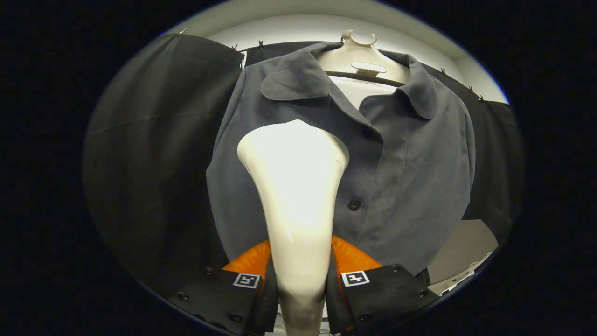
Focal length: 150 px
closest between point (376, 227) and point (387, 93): point (387, 93)
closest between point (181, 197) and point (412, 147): point (412, 147)
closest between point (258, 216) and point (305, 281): point (305, 281)
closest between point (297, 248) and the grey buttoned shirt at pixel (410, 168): point (297, 248)
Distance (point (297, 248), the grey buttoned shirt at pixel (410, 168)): 16.8 cm
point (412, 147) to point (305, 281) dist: 19.6 cm
